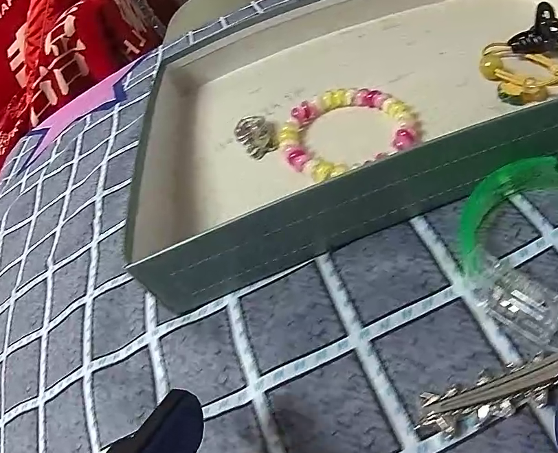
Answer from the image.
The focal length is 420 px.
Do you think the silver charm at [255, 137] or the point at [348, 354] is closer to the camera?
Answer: Looks like the point at [348, 354].
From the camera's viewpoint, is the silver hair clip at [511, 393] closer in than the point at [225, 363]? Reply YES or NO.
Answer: YES
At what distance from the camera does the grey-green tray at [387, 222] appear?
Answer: Somewhere near 0.156 meters.
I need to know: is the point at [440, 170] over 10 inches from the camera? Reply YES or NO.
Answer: NO
